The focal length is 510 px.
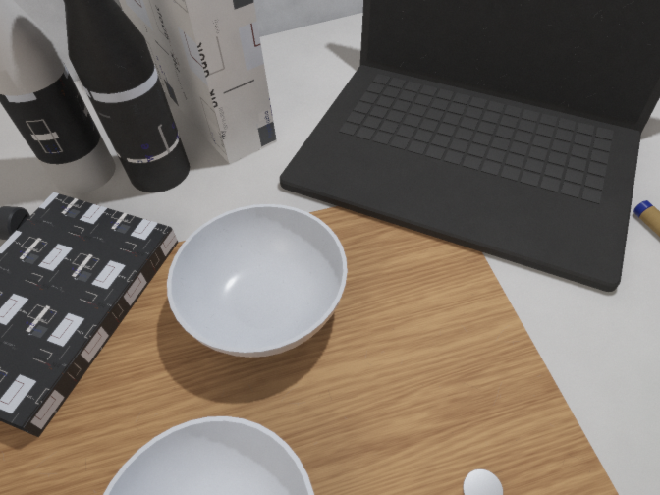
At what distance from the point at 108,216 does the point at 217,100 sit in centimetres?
14.3

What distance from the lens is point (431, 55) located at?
0.564 m

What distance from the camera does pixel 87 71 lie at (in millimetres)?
404

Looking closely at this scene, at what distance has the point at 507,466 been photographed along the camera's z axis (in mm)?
340

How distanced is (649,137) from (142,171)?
0.518 meters

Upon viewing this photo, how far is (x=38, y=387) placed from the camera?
368 millimetres

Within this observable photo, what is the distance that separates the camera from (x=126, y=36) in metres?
0.401

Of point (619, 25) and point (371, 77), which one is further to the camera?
point (371, 77)

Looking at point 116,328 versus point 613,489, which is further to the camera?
point 116,328

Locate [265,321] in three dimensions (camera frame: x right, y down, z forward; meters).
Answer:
(-0.051, 0.059, 0.412)

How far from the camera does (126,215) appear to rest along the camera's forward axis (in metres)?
0.464

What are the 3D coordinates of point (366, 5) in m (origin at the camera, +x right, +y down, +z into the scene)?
(0.041, -0.266, 0.560)

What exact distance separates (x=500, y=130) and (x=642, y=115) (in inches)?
5.59

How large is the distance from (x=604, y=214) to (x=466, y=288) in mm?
151

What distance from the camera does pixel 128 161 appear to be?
481mm

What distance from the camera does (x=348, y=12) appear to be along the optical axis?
2.300 ft
